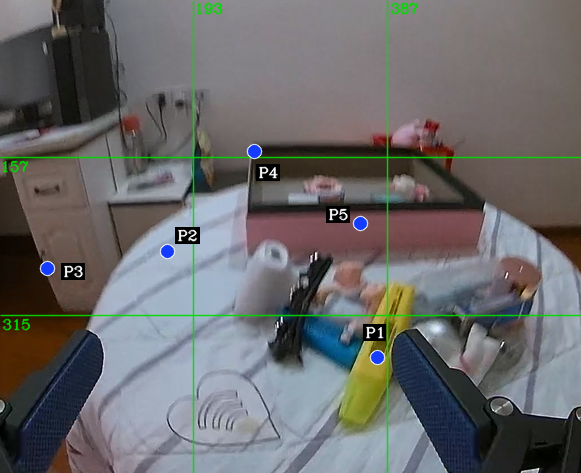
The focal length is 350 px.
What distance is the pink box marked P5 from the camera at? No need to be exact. 36 cm
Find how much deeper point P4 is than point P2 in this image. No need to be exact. 17 cm
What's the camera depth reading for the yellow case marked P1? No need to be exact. 21 cm
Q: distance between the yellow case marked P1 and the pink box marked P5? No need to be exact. 17 cm
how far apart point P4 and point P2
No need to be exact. 24 cm
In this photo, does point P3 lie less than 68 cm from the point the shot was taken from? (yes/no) No
